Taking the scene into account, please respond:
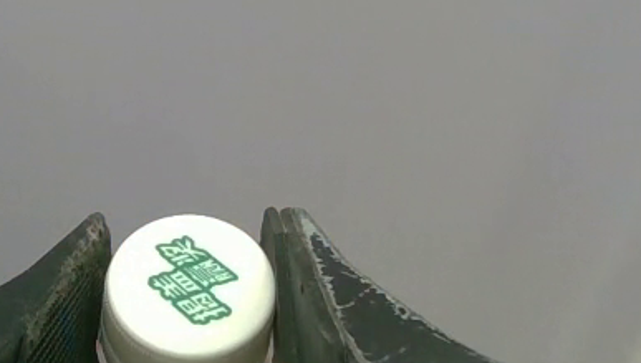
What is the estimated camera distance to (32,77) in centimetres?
43.8

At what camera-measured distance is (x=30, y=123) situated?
450mm

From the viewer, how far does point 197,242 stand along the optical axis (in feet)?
0.405

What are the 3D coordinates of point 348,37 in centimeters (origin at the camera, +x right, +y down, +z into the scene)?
(1.8, -9.7, 47.9)

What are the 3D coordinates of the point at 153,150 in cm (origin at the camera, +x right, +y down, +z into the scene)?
(-11.5, -2.2, 47.9)

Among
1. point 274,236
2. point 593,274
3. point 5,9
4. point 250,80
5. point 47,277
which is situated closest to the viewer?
point 47,277

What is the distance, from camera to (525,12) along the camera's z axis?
0.502 metres

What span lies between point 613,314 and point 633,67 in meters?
0.219

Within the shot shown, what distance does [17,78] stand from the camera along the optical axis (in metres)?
0.436

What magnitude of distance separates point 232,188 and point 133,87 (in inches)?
4.01

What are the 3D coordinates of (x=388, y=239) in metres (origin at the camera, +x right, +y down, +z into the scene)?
(0.049, 0.042, 0.557)

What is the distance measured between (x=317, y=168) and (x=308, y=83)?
2.52 inches

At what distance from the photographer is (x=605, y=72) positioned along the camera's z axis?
53.7cm

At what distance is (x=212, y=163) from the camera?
1.619 ft

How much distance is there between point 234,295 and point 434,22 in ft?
1.320

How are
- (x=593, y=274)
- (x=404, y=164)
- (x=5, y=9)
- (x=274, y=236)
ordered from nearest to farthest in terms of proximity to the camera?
(x=274, y=236) < (x=5, y=9) < (x=404, y=164) < (x=593, y=274)

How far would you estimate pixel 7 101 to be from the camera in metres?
0.440

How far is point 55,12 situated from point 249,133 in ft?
0.498

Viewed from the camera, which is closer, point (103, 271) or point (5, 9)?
point (103, 271)

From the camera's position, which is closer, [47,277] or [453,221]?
[47,277]

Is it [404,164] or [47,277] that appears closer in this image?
[47,277]

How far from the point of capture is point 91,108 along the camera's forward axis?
1.497ft

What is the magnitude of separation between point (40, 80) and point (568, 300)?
1.493 feet
